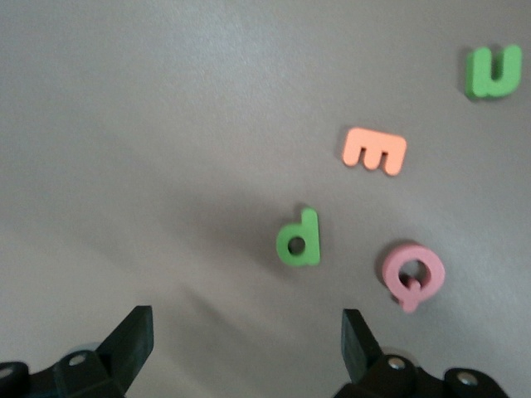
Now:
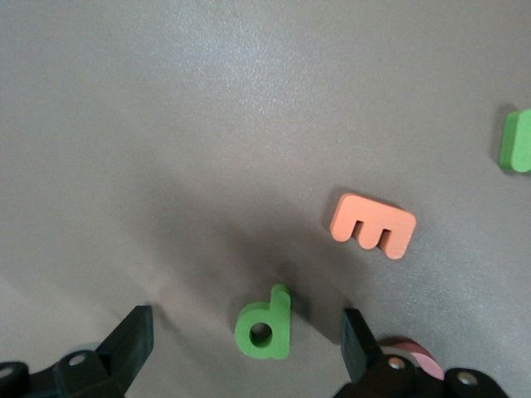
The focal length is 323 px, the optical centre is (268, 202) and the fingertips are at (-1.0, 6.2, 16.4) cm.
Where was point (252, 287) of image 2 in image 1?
[285, 212]
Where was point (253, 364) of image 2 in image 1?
[292, 272]
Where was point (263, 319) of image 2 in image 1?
[297, 232]
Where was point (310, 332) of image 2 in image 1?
[335, 242]
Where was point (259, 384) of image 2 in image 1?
[298, 289]
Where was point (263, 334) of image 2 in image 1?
[298, 246]
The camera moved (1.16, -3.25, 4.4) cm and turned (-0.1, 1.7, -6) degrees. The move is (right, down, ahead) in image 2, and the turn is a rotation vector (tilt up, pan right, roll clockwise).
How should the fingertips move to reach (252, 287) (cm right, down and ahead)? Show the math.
Same point in image 1: (285, 212)
Lens distortion: small
Without the rotation = (285, 212) rotated by (0.1, -1.7, 6) degrees = (274, 213)
Disparity in y = 213 − 287 = -74 px
Pixels from centre = 213 − 202 = 11 px
Depth = (focal length × move down − pixels from centre × move ahead) / disparity = (323 × (-3.25) − 11 × 4.4) / (-74) = (-1049.75 − 48.4) / (-74) = -1098.15 / (-74) = 14.8 cm
Right of the camera = (x − centre x) × depth / focal length = (252 − 268) × 14.8 / 323 = -0.7 cm
Down from the camera = (y − centre y) × depth / focal length = (287 − 202) × 14.8 / 323 = 3.9 cm
From the fingertips = (right, down, depth) − fingertips = (-0.7, 3.9, 14.8) − (-1.0, 6.2, 16.4) = (0.3, -2.3, -1.6) cm
Between the fingers? no
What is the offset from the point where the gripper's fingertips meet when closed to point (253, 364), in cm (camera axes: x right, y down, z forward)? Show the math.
Same point in image 1: (292, 272)
Lens distortion: small
Without the rotation = (292, 272) rotated by (0.1, -1.7, 6) degrees = (275, 273)
Disparity in y = 273 − 364 = -91 px
Pixels from centre = 273 − 202 = 71 px
Depth = (focal length × move down − pixels from centre × move ahead) / disparity = (323 × (-3.25) − 71 × 4.4) / (-91) = (-1049.75 − 312.4) / (-91) = -1362.15 / (-91) = 15.0 cm
Right of the camera = (x − centre x) × depth / focal length = (253 − 268) × 15.0 / 323 = -0.7 cm
Down from the camera = (y − centre y) × depth / focal length = (364 − 202) × 15.0 / 323 = 7.5 cm
From the fingertips = (right, down, depth) − fingertips = (-0.7, 7.5, 15.0) − (-1.0, 6.2, 16.4) = (0.3, 1.3, -1.4) cm
Between the fingers? maybe
